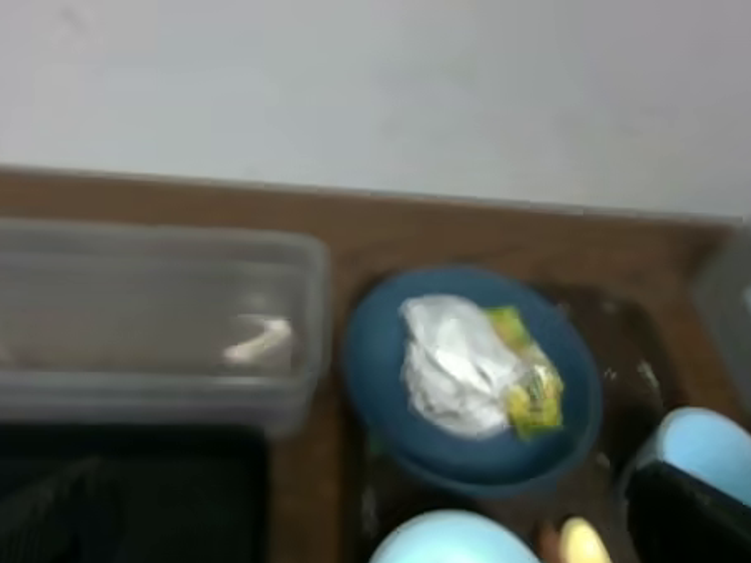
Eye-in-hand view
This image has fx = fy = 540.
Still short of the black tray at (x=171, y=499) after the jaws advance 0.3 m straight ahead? no
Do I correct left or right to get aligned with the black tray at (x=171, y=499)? left
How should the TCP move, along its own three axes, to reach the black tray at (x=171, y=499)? left: 0.141 m, then down: 0.217 m, then forward: 0.204 m
